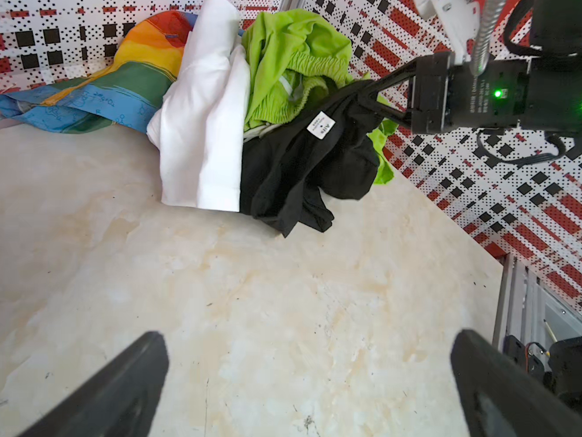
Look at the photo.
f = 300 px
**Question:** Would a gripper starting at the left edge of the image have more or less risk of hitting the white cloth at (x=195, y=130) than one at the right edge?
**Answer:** more

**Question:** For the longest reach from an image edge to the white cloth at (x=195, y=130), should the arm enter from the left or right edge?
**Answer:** right

